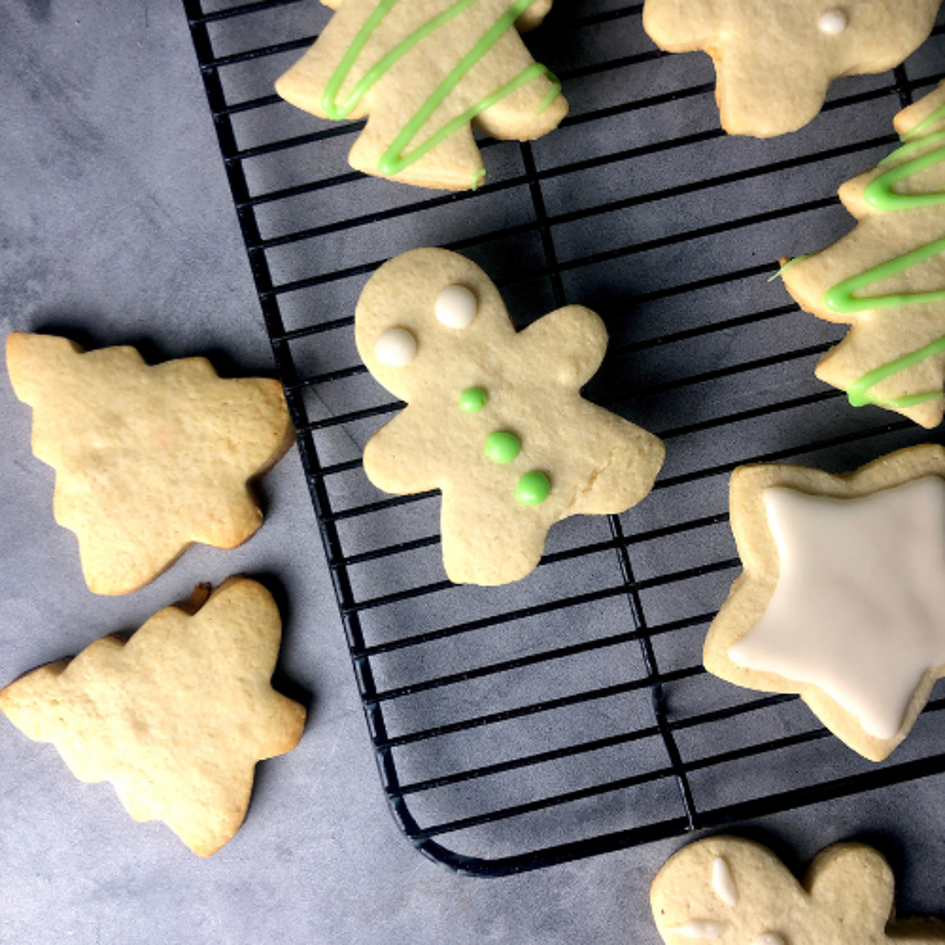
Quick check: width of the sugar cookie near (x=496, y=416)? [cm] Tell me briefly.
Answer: Close to 6.5 cm.
